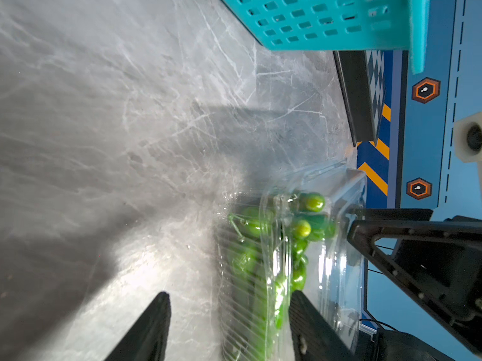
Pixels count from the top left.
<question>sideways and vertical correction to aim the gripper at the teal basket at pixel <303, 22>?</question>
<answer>1.8 inches to the right, 4.4 inches up</answer>
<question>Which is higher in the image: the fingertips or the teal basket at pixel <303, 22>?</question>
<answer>the teal basket at pixel <303, 22></answer>
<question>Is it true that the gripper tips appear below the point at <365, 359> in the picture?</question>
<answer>no</answer>
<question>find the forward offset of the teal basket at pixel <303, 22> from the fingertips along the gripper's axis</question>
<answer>approx. 4.0 inches</answer>
